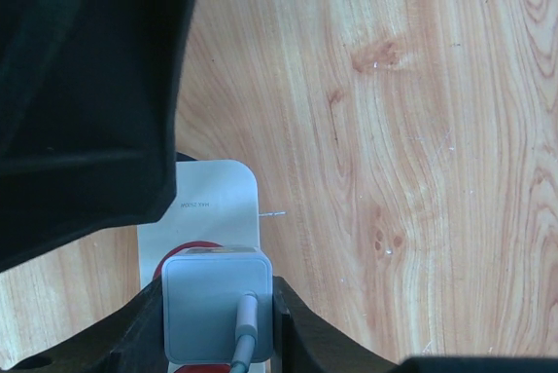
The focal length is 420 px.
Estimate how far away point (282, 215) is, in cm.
19.9
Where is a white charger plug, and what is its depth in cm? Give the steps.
Position in the image: (217, 275)
Endpoints: (216, 248), (218, 363)
Apparent span = √((218 - 216)² + (363 - 248)²) = 115 px
Actual span ≈ 3.3 cm
Depth = focal length · actual span / apparent span = 420 · 3.3 / 115 = 12.1 cm
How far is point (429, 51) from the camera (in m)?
0.208
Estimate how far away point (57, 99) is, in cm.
7.5
